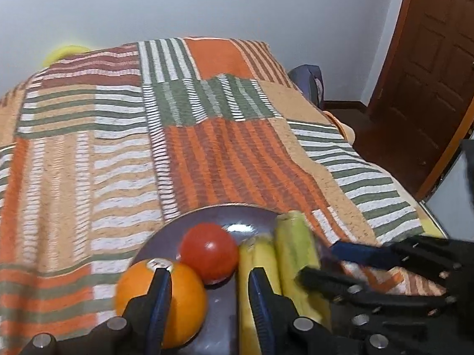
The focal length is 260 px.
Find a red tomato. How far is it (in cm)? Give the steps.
Pixel: (209, 250)
Edge pixels: (187, 231), (231, 273)
Span in pixels = sqrt((231 - 187)^2 + (273 - 231)^2) = 61 px
True span ≈ 4.8 cm
Depth = focal length * true span / span in pixels = 260 * 4.8 / 61 = 20.5 cm
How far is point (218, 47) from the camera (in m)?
0.484
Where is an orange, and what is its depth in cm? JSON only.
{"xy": [186, 312], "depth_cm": 15.9}
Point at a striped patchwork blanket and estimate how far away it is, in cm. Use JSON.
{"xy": [114, 142], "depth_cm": 32.3}
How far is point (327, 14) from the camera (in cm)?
111.2
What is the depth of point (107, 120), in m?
0.330
